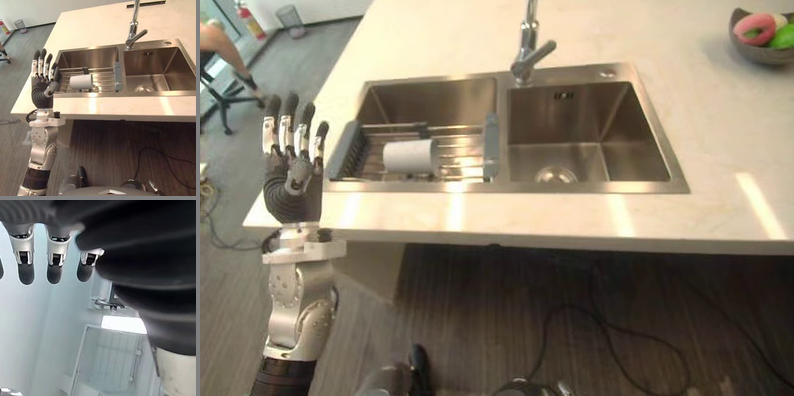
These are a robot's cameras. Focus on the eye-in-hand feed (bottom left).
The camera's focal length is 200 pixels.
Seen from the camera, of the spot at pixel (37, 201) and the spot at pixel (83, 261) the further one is the spot at pixel (83, 261).
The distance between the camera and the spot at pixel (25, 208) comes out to 6.9 centimeters.
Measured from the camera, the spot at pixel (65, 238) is 13.8 centimeters away.
